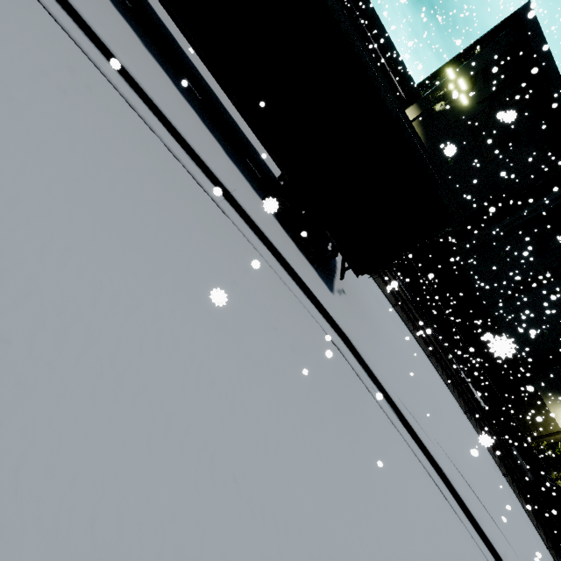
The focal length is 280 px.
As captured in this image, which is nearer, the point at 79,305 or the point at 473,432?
the point at 79,305

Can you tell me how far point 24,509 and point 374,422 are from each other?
20.8ft

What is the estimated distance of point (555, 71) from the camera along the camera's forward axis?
62.1 feet

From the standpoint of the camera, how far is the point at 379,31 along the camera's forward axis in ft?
89.6

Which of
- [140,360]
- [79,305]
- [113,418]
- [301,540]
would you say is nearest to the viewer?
[113,418]

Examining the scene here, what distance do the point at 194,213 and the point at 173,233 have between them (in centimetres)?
89

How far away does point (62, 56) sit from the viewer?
4.37 m

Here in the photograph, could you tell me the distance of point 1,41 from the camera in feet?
11.7

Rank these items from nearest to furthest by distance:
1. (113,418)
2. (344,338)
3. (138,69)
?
(113,418)
(138,69)
(344,338)

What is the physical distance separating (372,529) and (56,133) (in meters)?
7.25

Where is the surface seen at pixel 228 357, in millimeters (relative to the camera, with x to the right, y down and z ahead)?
(-719, 1058, 3869)

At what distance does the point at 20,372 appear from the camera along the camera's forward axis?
2.10 metres

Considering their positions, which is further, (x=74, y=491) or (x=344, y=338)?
(x=344, y=338)

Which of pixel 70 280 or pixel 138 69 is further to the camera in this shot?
pixel 138 69

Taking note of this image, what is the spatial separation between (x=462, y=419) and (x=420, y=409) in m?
8.58

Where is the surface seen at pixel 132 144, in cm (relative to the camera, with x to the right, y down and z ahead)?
(-244, -226, 464)

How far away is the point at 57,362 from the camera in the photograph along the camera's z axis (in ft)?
7.59

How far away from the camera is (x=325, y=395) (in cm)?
540

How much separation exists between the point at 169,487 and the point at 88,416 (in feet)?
3.15

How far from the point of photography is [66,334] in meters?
2.47

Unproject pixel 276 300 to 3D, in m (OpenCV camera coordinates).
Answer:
(-0.08, 0.41, 5.79)

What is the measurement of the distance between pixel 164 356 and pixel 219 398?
0.86m

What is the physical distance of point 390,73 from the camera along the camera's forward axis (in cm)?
2809
